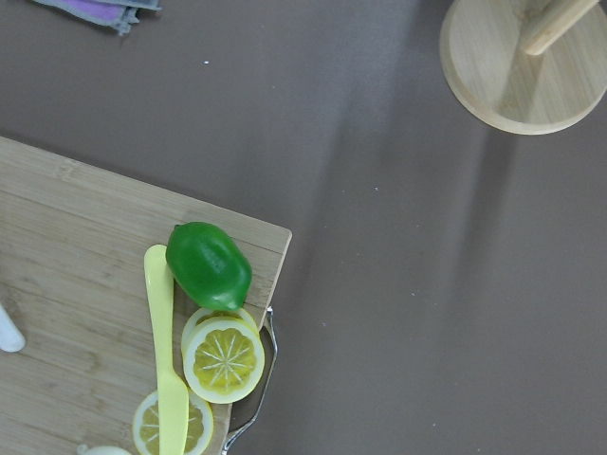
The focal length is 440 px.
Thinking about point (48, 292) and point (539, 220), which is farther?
point (539, 220)

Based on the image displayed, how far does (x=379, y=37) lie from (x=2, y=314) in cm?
37.5

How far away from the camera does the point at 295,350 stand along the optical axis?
347 millimetres

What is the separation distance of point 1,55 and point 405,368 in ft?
1.415

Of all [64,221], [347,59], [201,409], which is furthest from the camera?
[347,59]

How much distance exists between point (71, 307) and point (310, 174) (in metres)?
0.214

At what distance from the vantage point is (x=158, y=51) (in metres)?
0.380

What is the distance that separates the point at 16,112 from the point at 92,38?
9.0 centimetres

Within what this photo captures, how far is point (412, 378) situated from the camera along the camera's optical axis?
0.345 m

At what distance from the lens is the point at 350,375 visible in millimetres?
346

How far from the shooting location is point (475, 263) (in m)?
0.358

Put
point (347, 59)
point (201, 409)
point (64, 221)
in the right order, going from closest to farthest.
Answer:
1. point (201, 409)
2. point (64, 221)
3. point (347, 59)

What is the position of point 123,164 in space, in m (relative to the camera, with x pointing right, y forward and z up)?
(-0.151, 0.366, 0.051)

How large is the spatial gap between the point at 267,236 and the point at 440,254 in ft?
0.464

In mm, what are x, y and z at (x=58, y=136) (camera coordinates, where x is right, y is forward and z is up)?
(-207, 368, 76)

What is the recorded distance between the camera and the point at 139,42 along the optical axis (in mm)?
381

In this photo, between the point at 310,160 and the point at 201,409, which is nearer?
the point at 201,409

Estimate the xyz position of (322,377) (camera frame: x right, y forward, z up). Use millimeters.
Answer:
(14, 345, -119)

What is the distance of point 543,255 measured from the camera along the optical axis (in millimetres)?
360

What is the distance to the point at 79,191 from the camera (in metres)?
0.348

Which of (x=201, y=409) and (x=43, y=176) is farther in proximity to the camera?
(x=43, y=176)

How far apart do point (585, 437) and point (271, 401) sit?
0.248 meters

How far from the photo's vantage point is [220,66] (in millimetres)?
379
